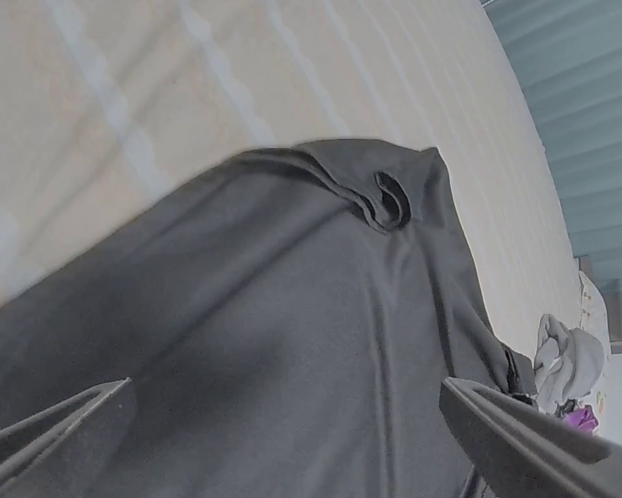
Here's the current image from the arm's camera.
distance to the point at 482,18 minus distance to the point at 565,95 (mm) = -329
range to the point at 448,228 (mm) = 341
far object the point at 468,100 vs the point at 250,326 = point at 468,100
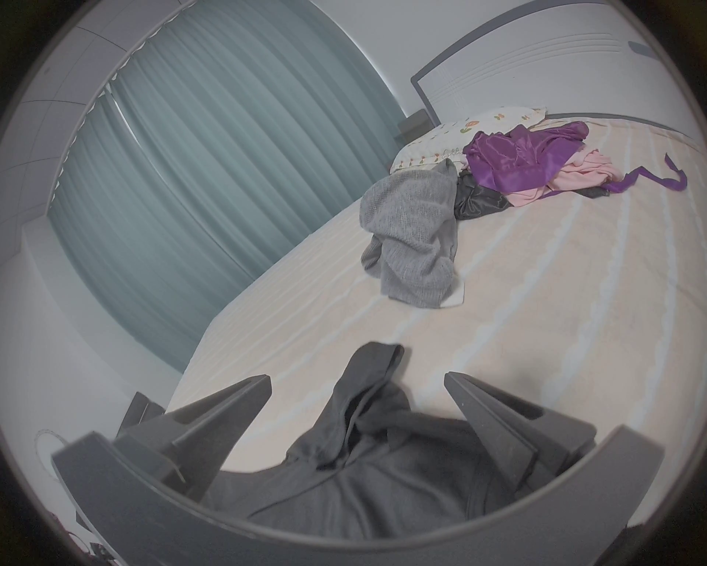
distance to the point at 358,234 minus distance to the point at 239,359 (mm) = 129
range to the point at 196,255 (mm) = 1222
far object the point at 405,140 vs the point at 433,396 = point at 405,140
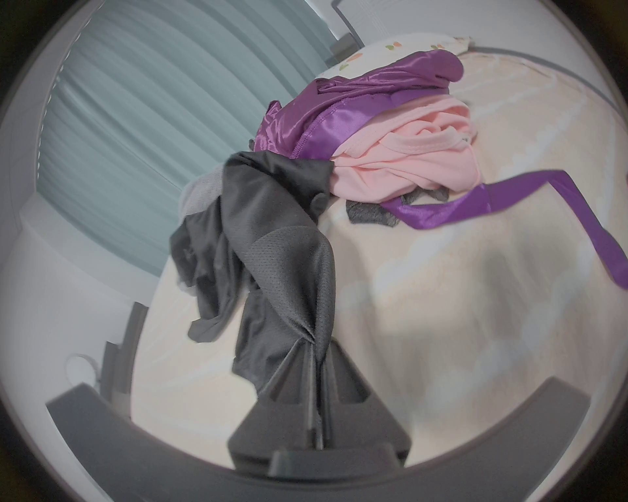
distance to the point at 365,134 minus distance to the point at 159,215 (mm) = -1243
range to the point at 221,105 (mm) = 877
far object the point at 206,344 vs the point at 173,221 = point at 173,221
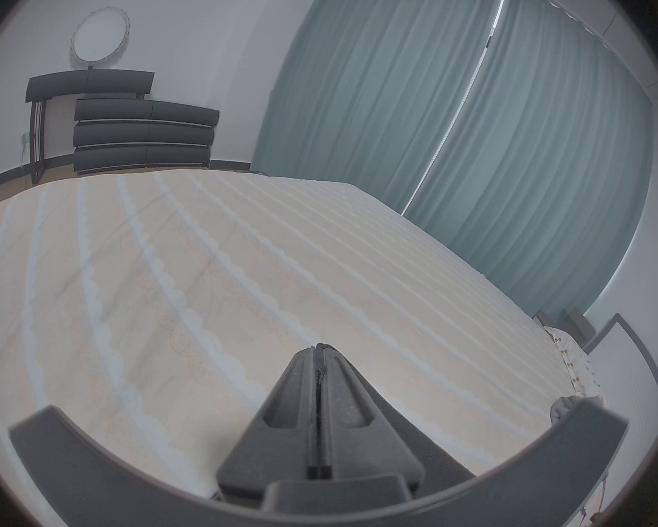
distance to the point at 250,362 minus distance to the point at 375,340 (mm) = -81
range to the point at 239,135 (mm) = 1564
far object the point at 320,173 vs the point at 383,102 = point at 320,173
